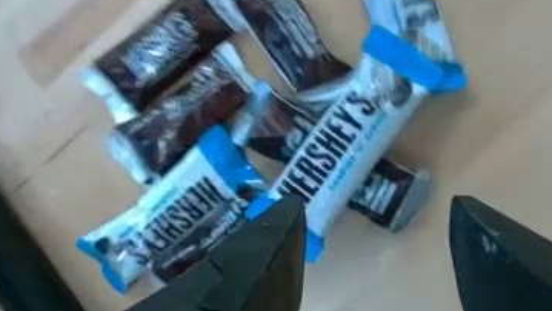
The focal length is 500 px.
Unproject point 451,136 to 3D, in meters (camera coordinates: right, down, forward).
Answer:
(0.076, -0.008, 0.207)

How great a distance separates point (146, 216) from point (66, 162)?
6.0 centimetres

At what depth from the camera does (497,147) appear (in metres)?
0.20

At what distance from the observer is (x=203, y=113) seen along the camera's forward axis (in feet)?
0.74

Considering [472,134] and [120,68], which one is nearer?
[472,134]

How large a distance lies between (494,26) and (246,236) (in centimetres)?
16.6

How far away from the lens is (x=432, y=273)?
211 mm

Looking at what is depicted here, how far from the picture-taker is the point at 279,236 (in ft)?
0.27

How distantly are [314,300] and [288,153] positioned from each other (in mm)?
70

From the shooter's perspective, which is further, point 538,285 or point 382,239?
point 382,239

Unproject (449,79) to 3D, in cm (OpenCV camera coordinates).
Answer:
(7.3, -3.2, 20.1)

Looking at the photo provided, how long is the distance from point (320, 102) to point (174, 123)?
68mm

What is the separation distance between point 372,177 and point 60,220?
0.530 feet

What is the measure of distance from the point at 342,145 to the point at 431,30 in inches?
2.45

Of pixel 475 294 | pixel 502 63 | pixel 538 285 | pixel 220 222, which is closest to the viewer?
pixel 538 285

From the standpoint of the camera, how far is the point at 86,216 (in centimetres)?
26.2

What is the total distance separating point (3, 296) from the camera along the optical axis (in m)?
0.26

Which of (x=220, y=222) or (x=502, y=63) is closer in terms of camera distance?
(x=502, y=63)

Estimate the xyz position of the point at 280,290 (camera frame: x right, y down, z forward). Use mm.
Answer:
(1, 21, 79)

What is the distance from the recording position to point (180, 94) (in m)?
0.23

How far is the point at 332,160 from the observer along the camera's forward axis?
20.2 centimetres

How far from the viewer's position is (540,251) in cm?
7.3

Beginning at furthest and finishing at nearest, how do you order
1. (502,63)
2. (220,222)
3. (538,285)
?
(220,222)
(502,63)
(538,285)
